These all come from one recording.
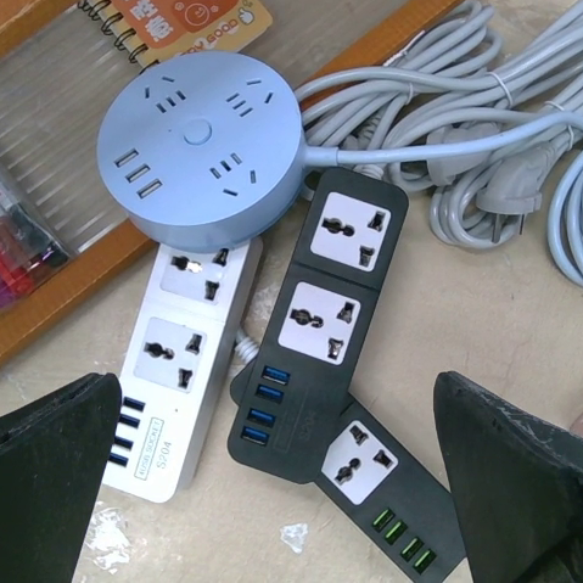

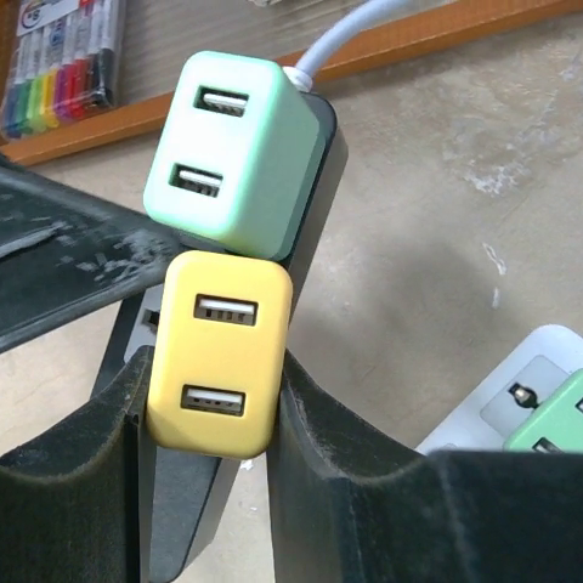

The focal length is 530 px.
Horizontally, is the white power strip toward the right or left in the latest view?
right
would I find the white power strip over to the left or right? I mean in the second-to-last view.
left
